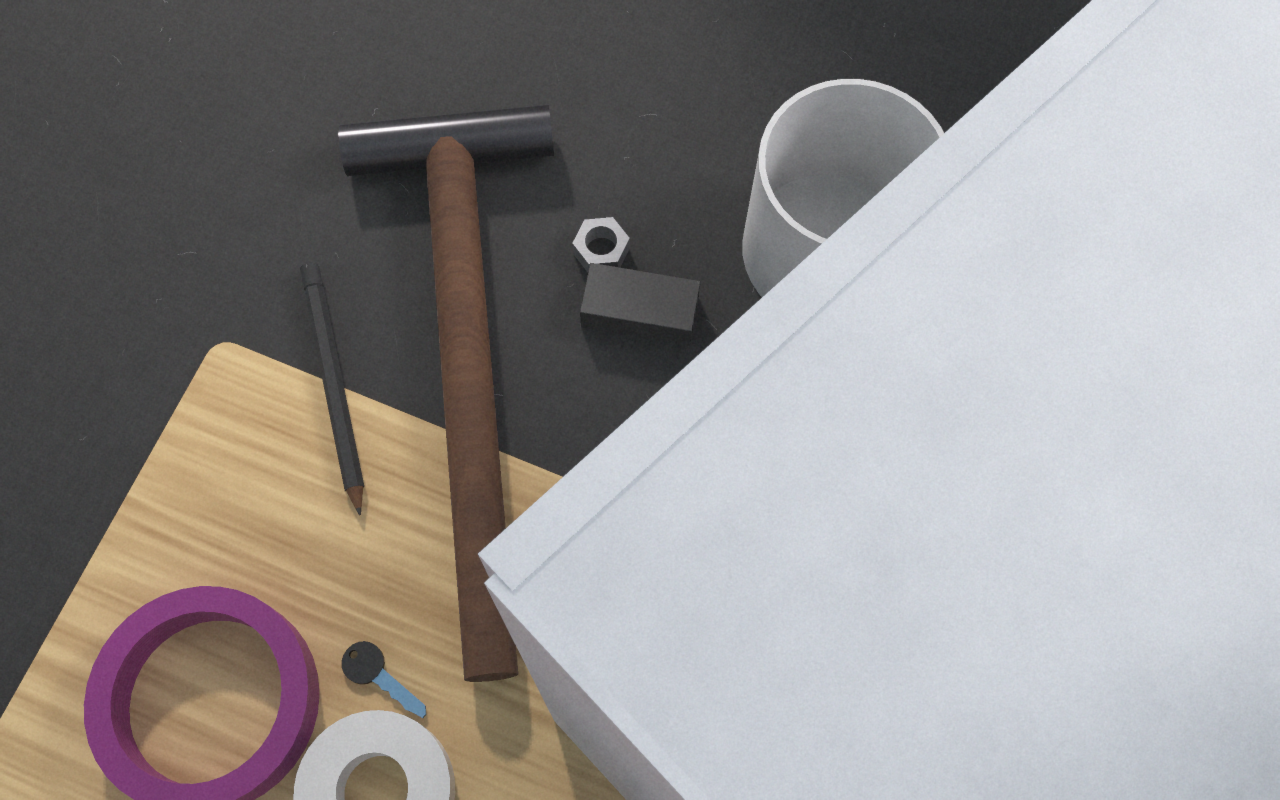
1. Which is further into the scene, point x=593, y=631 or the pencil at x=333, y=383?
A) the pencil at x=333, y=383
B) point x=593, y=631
A)
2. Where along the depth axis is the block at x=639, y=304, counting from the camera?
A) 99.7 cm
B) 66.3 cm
B)
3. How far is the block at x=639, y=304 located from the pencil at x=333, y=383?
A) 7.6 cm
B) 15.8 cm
B)
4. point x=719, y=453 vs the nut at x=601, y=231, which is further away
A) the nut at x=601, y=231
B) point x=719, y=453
A)
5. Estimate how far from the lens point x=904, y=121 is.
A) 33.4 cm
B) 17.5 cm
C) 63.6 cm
C)
